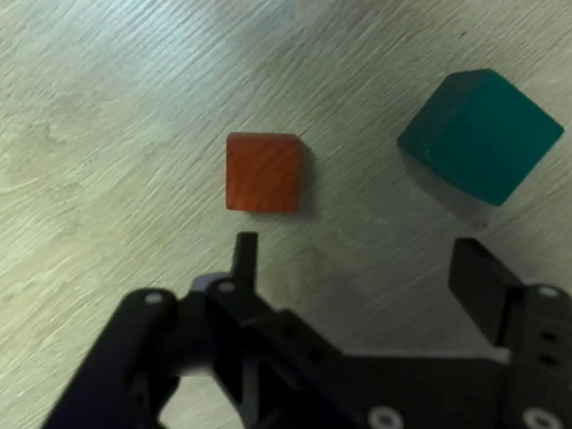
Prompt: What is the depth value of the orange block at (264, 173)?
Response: 22.6 centimeters

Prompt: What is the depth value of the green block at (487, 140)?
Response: 21.3 centimeters

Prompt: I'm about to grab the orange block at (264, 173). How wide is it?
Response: 4.0 centimeters

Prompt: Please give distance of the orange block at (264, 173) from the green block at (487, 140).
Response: 11.0 centimeters

